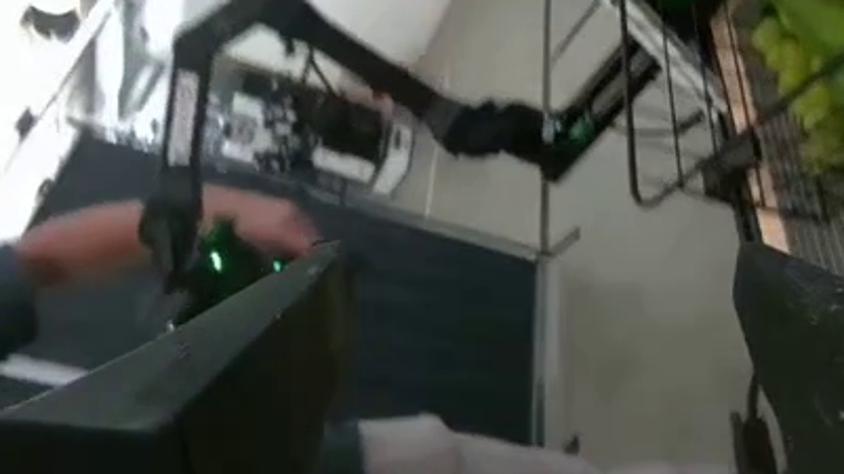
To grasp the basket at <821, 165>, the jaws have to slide right.
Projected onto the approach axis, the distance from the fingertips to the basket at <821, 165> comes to 0.31 m.
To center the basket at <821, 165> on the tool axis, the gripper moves 0.20 m to the right and 0.10 m down.
